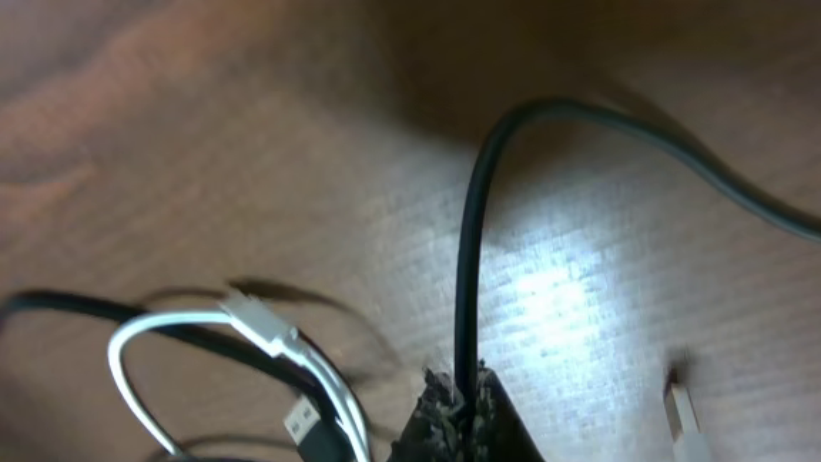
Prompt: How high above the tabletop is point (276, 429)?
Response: 0.000m

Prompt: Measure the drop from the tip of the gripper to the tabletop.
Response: 0.040m

